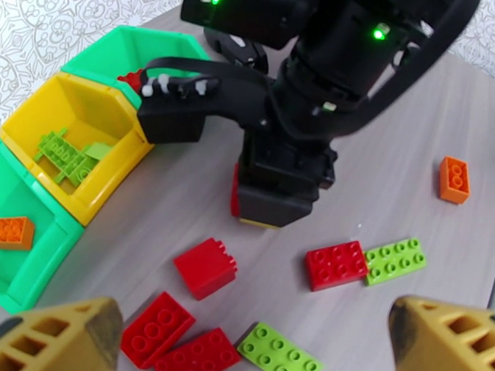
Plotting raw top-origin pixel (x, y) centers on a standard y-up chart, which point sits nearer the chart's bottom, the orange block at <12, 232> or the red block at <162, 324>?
the orange block

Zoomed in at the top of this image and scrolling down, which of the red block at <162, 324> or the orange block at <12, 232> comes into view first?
the orange block

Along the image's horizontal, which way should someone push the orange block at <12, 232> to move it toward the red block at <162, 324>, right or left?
right

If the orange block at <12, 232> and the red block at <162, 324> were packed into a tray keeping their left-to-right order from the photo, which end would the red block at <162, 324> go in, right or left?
right

